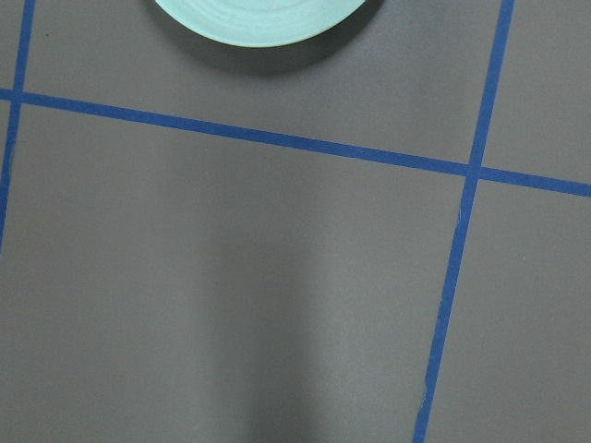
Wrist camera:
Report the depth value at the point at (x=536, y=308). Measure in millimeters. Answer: Estimated at 357 millimeters.
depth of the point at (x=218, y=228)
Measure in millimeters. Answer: I'd say 376 millimeters.
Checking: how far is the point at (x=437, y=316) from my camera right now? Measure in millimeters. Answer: Estimated at 364 millimeters.
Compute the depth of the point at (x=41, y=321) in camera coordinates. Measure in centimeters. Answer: I'd estimate 39.6 centimeters.
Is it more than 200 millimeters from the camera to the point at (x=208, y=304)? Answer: Yes
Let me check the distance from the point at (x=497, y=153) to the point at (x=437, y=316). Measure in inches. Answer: About 5.7 inches, straight-line.
